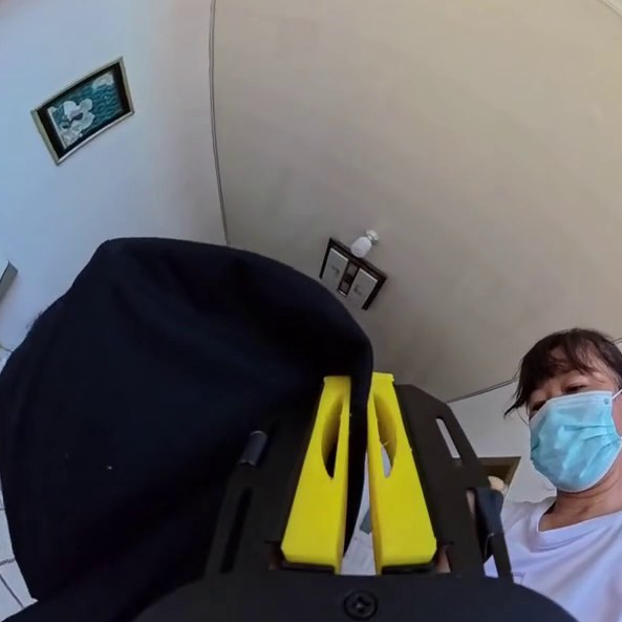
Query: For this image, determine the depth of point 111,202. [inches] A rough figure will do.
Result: 88
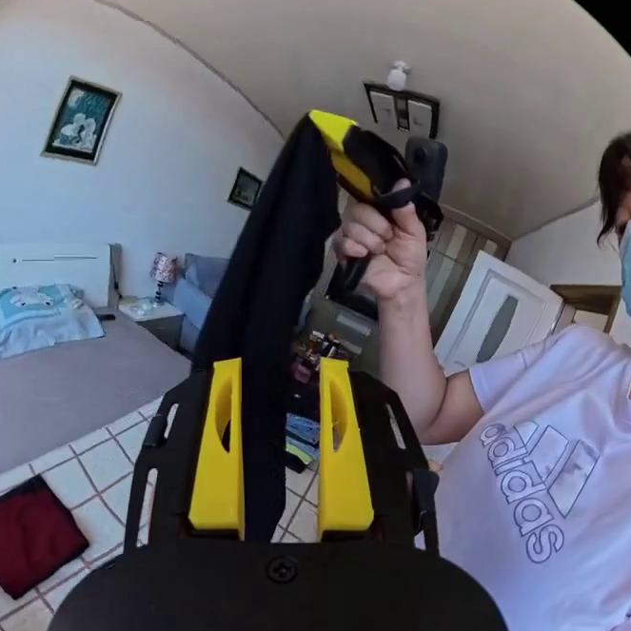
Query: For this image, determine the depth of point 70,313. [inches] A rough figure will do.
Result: 55
